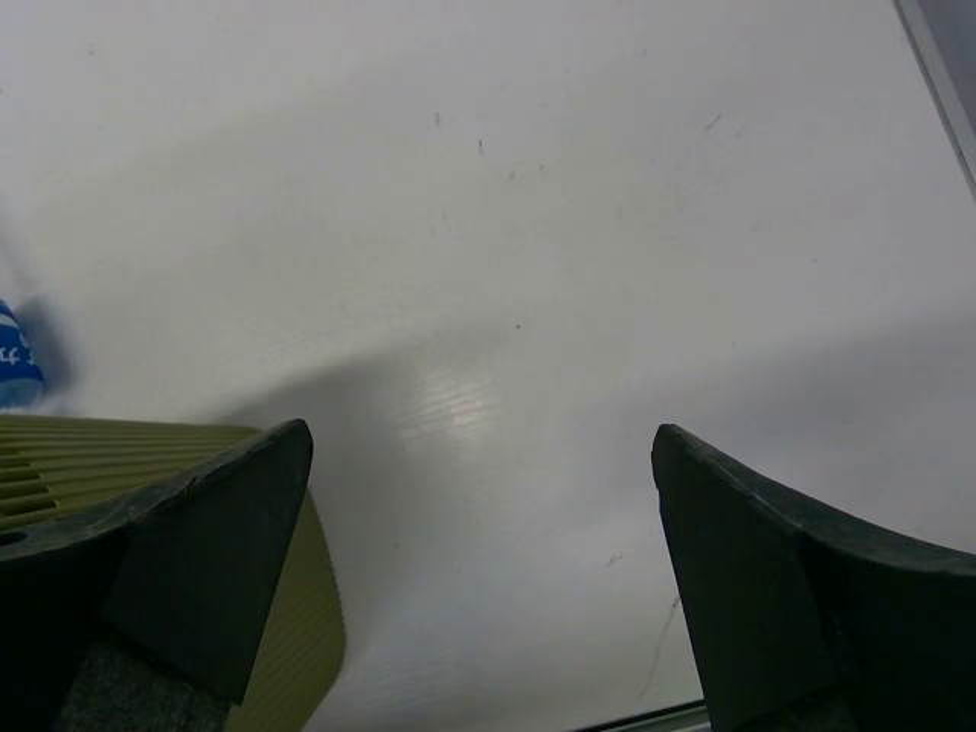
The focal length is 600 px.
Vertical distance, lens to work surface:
15 inches
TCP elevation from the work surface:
9 inches
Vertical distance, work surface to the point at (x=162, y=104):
0 inches
